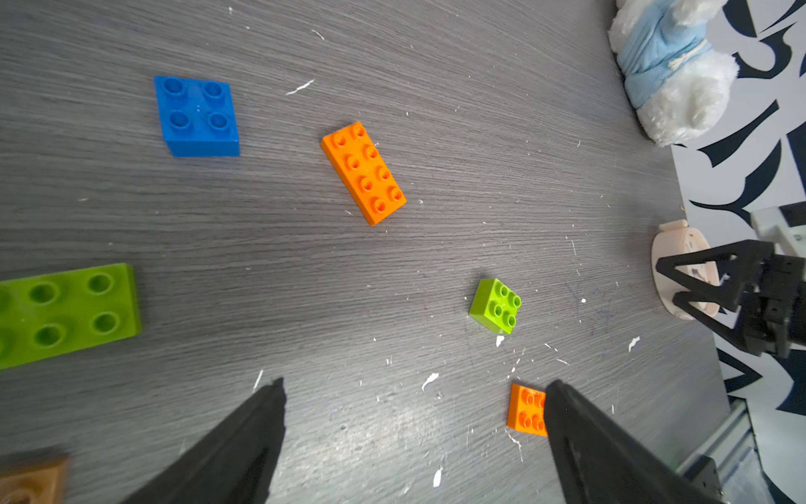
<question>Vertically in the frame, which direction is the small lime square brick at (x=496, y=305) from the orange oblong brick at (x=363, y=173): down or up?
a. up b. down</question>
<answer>b.</answer>
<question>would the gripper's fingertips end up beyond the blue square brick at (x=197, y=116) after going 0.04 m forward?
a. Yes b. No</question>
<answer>b.</answer>
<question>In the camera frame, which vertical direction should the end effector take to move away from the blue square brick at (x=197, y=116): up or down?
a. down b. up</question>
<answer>a.</answer>
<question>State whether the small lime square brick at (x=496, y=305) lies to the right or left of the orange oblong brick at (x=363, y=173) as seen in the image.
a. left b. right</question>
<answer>b.</answer>
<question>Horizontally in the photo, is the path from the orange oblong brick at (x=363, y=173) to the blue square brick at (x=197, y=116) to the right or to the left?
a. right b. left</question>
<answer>b.</answer>
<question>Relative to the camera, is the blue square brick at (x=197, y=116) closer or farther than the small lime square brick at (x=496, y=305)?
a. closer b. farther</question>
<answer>a.</answer>
